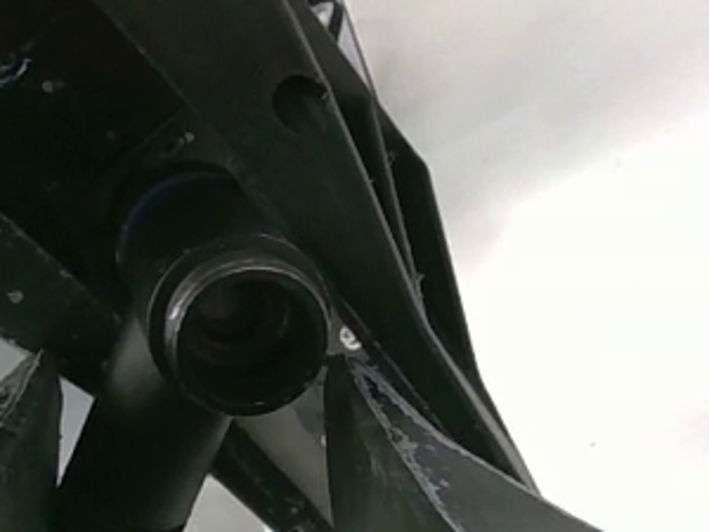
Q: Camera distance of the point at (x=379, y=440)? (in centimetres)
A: About 10.9 cm.
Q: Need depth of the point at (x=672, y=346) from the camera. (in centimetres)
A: About 40.6 cm.
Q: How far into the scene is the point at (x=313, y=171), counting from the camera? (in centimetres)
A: About 13.6 cm.
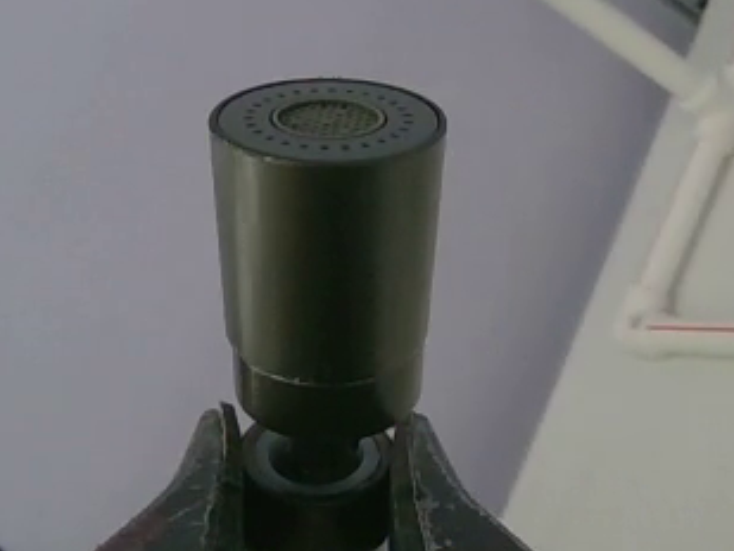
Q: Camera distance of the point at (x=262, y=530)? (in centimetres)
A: About 9.4 cm.
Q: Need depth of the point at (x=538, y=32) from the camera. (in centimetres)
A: About 88.3 cm.
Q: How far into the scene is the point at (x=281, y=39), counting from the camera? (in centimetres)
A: About 79.6 cm.
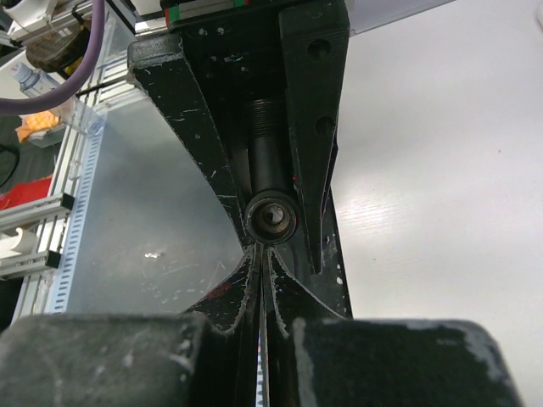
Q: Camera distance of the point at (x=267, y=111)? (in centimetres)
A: About 14.7 cm.
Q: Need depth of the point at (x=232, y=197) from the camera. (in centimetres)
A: About 15.1 cm.
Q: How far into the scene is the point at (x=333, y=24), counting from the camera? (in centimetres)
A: About 10.3 cm.
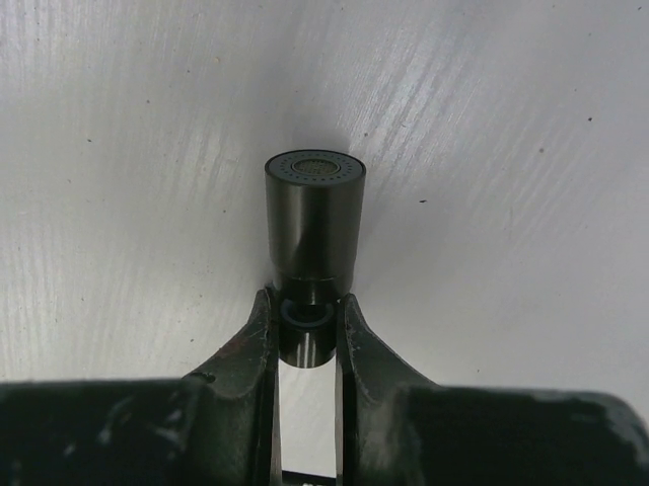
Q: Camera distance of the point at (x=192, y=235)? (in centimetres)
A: About 13.3 cm.
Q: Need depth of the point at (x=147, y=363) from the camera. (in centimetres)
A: About 16.4 cm.
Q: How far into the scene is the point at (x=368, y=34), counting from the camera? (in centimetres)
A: About 10.5 cm.
